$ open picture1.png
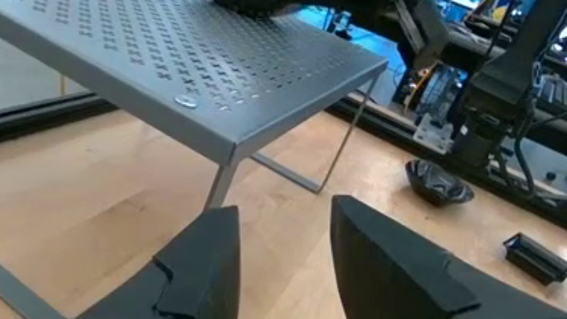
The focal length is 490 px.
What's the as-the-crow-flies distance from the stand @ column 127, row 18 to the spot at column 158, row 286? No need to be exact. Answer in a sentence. Taking depth into account, the stand @ column 127, row 18 and the spot at column 158, row 286 are 23 centimeters apart.
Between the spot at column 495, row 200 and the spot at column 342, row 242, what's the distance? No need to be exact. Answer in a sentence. Measured in 3D, the distance from the spot at column 495, row 200 to the spot at column 342, row 242 is 68 centimeters.
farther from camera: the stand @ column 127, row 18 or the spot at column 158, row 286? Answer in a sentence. In this photo, of the stand @ column 127, row 18 and the spot at column 158, row 286, the more distant one is the stand @ column 127, row 18.
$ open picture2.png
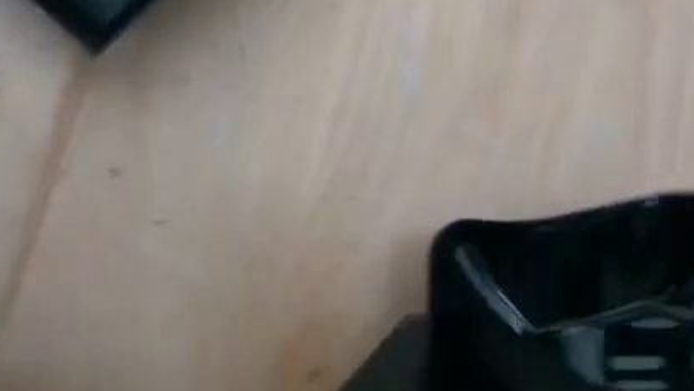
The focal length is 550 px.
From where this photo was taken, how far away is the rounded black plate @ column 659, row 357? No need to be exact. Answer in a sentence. In this image, the depth of the rounded black plate @ column 659, row 357 is roughly 10 centimeters.
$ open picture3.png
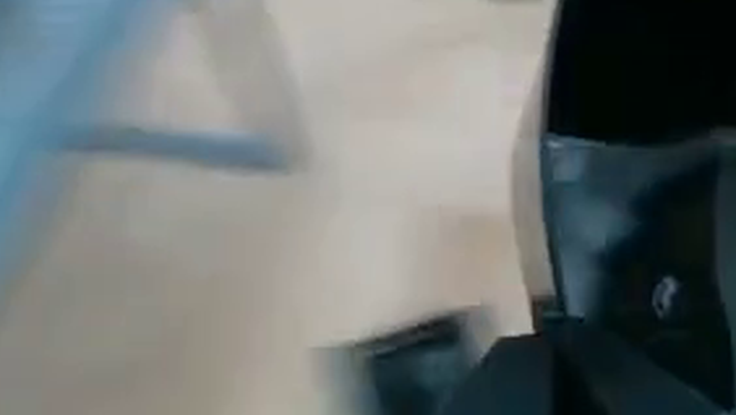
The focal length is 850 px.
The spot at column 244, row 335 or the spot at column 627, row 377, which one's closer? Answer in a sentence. Between the spot at column 627, row 377 and the spot at column 244, row 335, the one that comes first in depth is the spot at column 627, row 377.
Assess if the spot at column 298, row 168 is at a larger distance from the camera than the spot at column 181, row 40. no
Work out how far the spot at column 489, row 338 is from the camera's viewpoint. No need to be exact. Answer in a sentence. From where the picture was taken, the spot at column 489, row 338 is about 36 centimeters away.
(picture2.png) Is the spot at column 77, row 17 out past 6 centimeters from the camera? yes
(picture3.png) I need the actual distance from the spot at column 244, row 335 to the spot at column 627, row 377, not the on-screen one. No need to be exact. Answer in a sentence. The straight-line distance between the spot at column 244, row 335 and the spot at column 627, row 377 is 31 centimeters.
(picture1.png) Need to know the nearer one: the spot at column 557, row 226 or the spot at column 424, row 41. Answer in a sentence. Looking at the spot at column 557, row 226 and the spot at column 424, row 41, what sits nearer the lens is the spot at column 424, row 41.
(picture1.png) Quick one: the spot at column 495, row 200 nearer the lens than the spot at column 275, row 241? no
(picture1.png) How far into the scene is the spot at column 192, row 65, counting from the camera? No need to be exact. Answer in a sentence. The distance from the camera to the spot at column 192, row 65 is 24 centimeters.
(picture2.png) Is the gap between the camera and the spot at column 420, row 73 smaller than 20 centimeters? yes
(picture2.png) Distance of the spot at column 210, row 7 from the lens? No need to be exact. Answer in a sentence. The distance between the camera and the spot at column 210, row 7 comes out to 11 centimeters.
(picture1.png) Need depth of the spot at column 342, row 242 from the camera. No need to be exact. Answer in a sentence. The camera depth at the spot at column 342, row 242 is 10 centimeters.
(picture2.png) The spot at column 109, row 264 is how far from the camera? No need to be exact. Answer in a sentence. In camera coordinates, the spot at column 109, row 264 has a depth of 10 centimeters.
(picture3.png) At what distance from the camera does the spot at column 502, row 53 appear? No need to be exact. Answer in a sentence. The spot at column 502, row 53 is at a depth of 48 centimeters.
